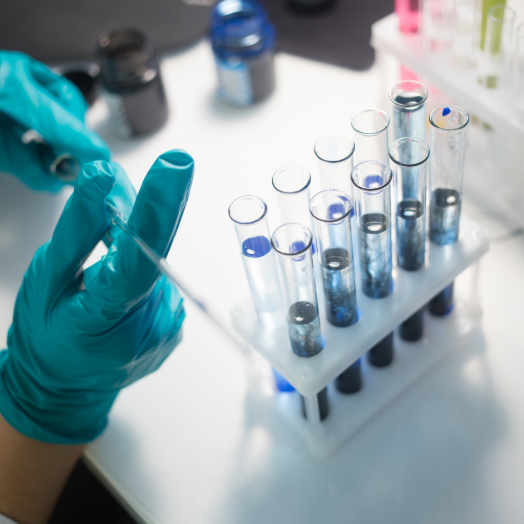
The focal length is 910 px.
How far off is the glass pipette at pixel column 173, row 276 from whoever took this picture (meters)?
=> 0.371 m.
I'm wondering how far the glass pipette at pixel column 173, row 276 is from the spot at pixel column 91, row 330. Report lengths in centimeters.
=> 5.2 cm.
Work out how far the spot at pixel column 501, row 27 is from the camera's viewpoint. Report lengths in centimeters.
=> 45.8 cm.
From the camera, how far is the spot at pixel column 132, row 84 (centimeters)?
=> 54.9 cm.
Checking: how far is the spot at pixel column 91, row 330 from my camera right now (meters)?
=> 0.396 m.
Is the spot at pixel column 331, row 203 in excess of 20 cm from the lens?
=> Yes.
